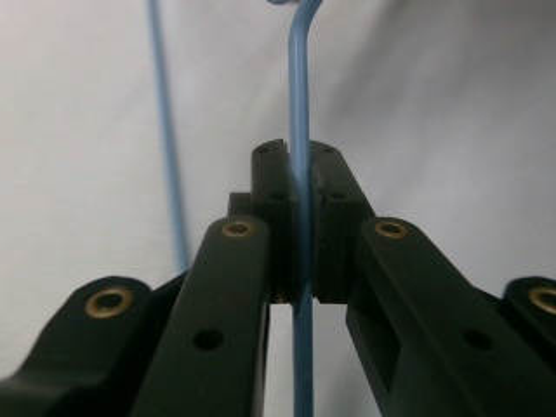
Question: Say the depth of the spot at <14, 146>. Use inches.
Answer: 7.8 in

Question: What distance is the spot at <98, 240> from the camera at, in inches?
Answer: 6.6 in

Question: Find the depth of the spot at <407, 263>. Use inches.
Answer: 2.7 in

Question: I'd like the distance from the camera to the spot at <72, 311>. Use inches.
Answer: 2.3 in

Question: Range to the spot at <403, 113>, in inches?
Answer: 6.5 in

